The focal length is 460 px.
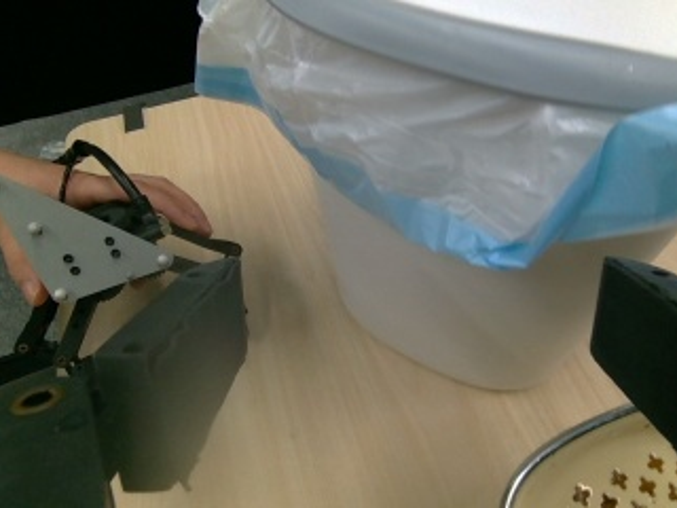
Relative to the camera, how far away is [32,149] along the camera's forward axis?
1577 mm

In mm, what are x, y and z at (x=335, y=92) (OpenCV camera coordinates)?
(-1, -55, 157)

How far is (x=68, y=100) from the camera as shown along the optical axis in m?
1.405

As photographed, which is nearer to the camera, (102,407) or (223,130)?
(102,407)

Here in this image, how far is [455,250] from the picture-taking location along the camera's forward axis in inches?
5.78

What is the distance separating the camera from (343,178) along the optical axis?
0.621 ft

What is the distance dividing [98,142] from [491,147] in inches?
19.31

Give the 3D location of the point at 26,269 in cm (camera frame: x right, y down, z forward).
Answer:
(-18.1, 0.9, 28.2)

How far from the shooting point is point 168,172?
0.474 m

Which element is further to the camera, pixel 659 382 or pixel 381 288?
pixel 381 288

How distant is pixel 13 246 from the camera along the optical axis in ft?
0.939

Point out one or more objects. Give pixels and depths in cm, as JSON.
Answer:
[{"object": "blue-edged plastic bag", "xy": [438, 159], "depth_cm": 14.4}]

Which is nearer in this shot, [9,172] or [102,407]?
[102,407]

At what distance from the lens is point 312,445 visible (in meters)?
0.304

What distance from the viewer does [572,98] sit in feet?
0.375

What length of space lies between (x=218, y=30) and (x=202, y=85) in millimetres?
37

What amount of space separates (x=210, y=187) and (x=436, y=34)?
14.23 inches

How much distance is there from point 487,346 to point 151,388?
0.231 meters
